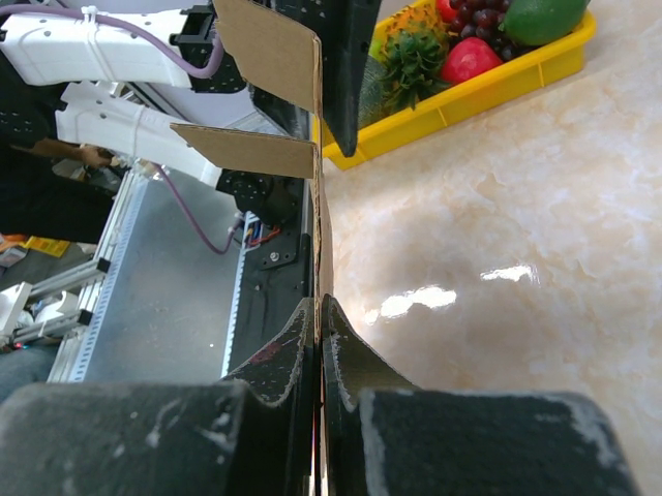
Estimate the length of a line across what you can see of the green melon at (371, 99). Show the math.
Real size ≈ 8.9 cm
Edges: (371, 123), (372, 58)
Apparent size = √((372 - 371)² + (123 - 58)²) = 65 px
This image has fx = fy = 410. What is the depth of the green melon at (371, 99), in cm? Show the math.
Depth = focal length · real size / apparent size = 410 · 8.9 / 65 = 56.1 cm
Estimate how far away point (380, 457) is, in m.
0.032
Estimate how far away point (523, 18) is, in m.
0.445
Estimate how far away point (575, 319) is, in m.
0.371
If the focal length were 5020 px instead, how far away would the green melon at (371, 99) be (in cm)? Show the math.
Depth = focal length · real size / apparent size = 5020 · 8.9 / 65 = 687.4 cm
